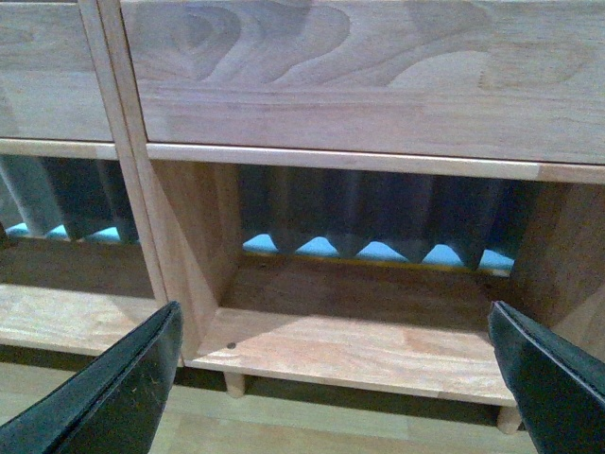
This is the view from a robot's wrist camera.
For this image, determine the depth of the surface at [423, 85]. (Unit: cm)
Approx. 33.8 centimetres
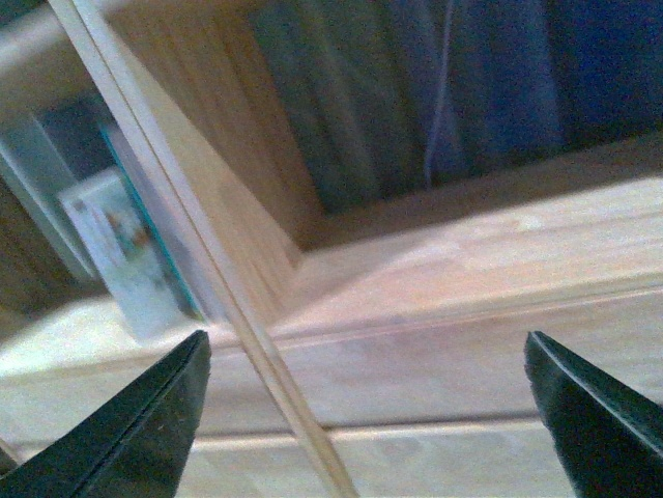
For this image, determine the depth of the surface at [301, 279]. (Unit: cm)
Approx. 53.1 centimetres
